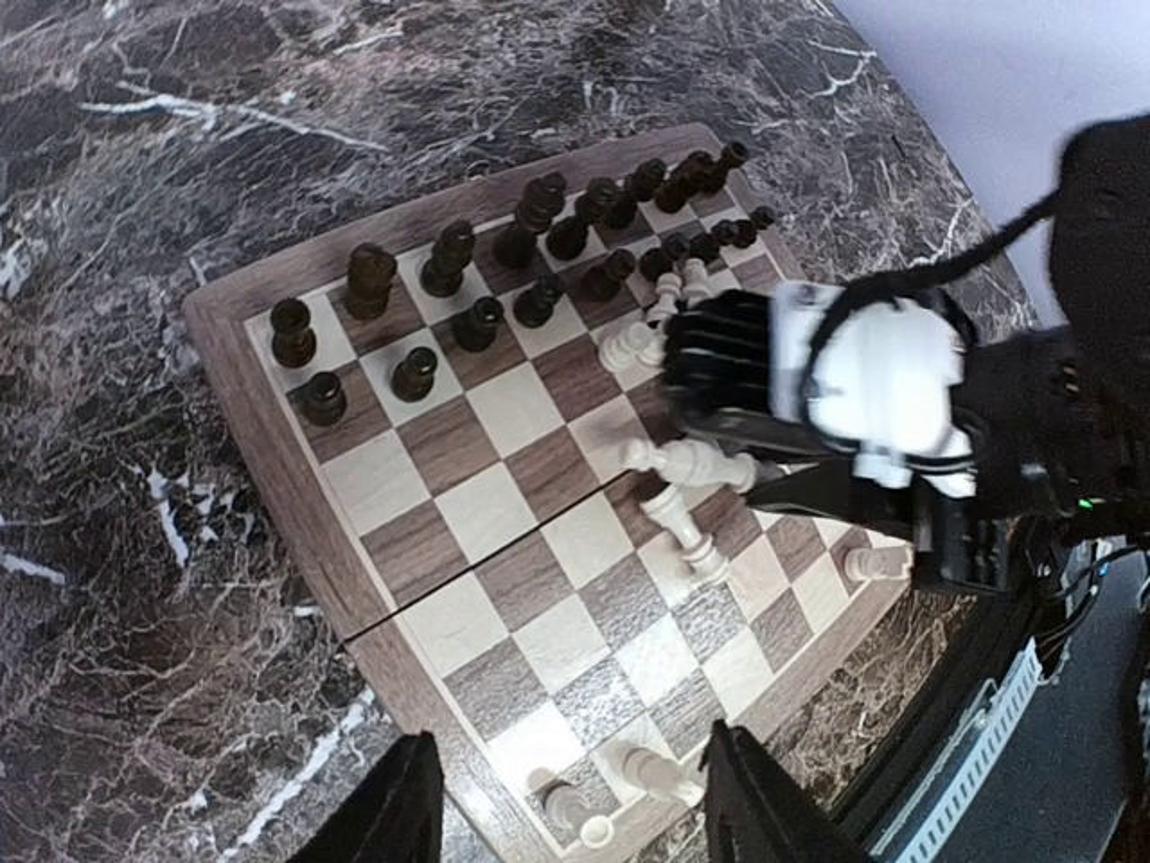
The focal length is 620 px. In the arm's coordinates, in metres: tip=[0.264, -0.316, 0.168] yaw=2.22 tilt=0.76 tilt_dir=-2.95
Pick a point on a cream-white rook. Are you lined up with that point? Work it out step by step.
Cream-white rook: pixel (685, 462)
Where the gripper would land if lowered straight down: (435, 667)
Gap right in the image ~ 0.094 m
Gap up in the image ~ 0.076 m
Image right, in the arm's axes = (cos(yaw), sin(yaw)) = (cos(2.22), sin(2.22)) = (-0.605, 0.797)
Image up, in the arm's axes = (-sin(yaw), cos(yaw)) = (-0.797, -0.605)
Move = gap right * image right + gap up * image up = 0.094 * (-0.605, 0.797) + 0.076 * (-0.797, -0.605) = (-0.117, 0.029) m
Goal = tip + move = (0.264, -0.316) + (-0.117, 0.029) = (0.147, -0.287) m
Distance to move = sqrt((-0.117)**2 + 0.029**2) = 0.121 m
Lined up (within 0.02 m)? 0.121 >= 0.02, so no
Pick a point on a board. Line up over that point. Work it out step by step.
Board: pixel (525, 621)
Where the gripper would land if lowered straight down: (435, 667)
Gap right in the image ~ 0.034 m
Gap up in the image ~ 0.017 m
Image right, in the arm's axes = (cos(yaw), sin(yaw)) = (cos(2.22), sin(2.22)) = (-0.605, 0.797)
Image up, in the arm's axes = (-sin(yaw), cos(yaw)) = (-0.797, -0.605)
Move = gap right * image right + gap up * image up = 0.034 * (-0.605, 0.797) + 0.017 * (-0.797, -0.605) = (-0.034, 0.017) m
Goal = tip + move = (0.264, -0.316) + (-0.034, 0.017) = (0.230, -0.299) m
Distance to move = sqrt((-0.034)**2 + 0.017**2) = 0.038 m
Lined up before moving (within 0.02 m)? 0.038 >= 0.02, so no
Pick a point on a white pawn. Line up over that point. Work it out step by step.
White pawn: pixel (629, 340)
Where the gripper would land if lowered straight down: (435, 667)
Gap right in the image ~ 0.068 m
Gap up in the image ~ 0.123 m
Image right, in the arm's axes = (cos(yaw), sin(yaw)) = (cos(2.22), sin(2.22)) = (-0.605, 0.797)
Image up, in the arm's axes = (-sin(yaw), cos(yaw)) = (-0.797, -0.605)
Move = gap right * image right + gap up * image up = 0.068 * (-0.605, 0.797) + 0.123 * (-0.797, -0.605) = (-0.139, -0.020) m
Goal = tip + move = (0.264, -0.316) + (-0.139, -0.020) = (0.125, -0.336) m
Distance to move = sqrt((-0.139)**2 + (-0.020)**2) = 0.140 m
Lined up before moving (within 0.02 m)? 0.140 >= 0.02, so no
